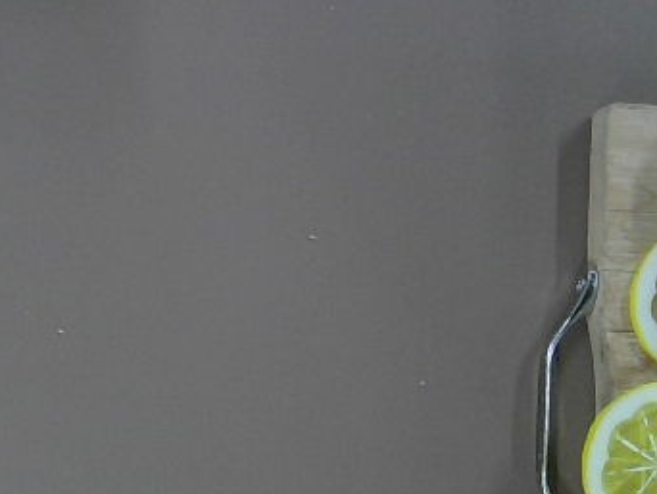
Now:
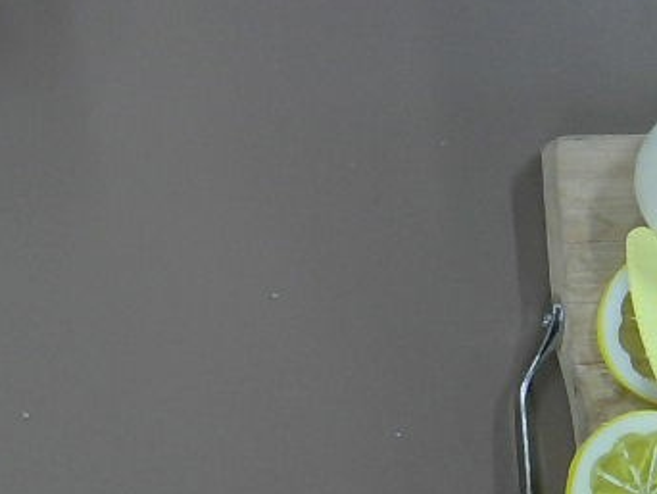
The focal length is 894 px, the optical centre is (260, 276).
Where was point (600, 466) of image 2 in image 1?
[619, 431]
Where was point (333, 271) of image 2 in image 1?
[373, 218]
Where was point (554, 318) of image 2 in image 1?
[588, 283]
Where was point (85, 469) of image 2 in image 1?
[115, 389]
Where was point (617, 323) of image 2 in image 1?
[651, 294]
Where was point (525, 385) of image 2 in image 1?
[552, 346]
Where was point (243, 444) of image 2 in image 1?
[270, 379]
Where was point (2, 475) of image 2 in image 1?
[34, 388]
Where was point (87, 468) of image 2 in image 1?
[117, 388]
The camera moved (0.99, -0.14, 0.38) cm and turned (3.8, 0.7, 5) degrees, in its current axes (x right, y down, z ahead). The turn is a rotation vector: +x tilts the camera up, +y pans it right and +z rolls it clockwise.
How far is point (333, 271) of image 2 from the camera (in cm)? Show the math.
Same point in image 1: (373, 218)
Lens distortion: small
Without the rotation = (373, 218) rotated by (-3.8, -0.7, -5) degrees = (359, 268)
Disparity in x = 359 − 333 = 26 px
Pixels from centre = 359 − 260 = 99 px
Depth = (focal length × move right − pixels from centre × move ahead) / disparity = (894 × 0.99 − 99 × 0.38) / 26 = (885.06 − 37.62) / 26 = 847.44 / 26 = 32.6 cm
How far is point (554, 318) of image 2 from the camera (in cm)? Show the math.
Same point in image 1: (588, 283)
Lens distortion: small
Without the rotation = (588, 283) rotated by (-3.8, -0.7, -5) degrees = (578, 314)
Disparity in x = 578 − 554 = 24 px
Pixels from centre = 578 − 260 = 318 px
Depth = (focal length × move right − pixels from centre × move ahead) / disparity = (894 × 0.99 − 318 × 0.38) / 24 = (885.06 − 120.84) / 24 = 764.22 / 24 = 31.8 cm
